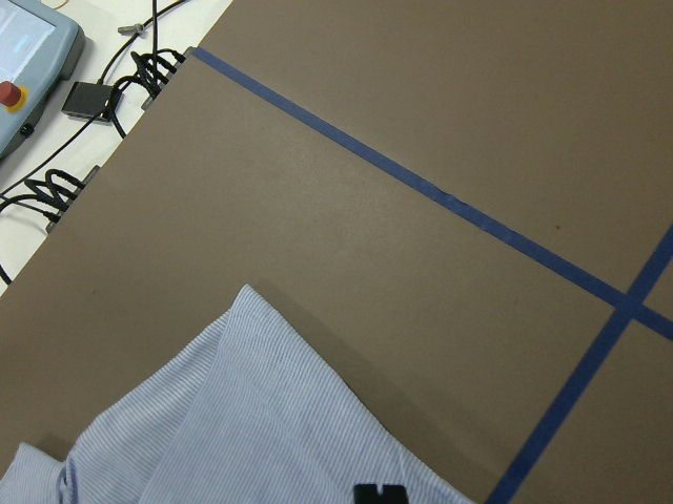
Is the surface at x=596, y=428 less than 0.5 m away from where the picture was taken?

yes

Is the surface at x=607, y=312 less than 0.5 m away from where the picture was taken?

yes

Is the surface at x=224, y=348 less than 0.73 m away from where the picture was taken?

yes

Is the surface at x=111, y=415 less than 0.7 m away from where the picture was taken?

yes

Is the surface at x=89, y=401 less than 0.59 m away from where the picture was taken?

yes

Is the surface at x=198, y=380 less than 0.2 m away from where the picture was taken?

no

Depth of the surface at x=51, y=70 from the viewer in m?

0.608

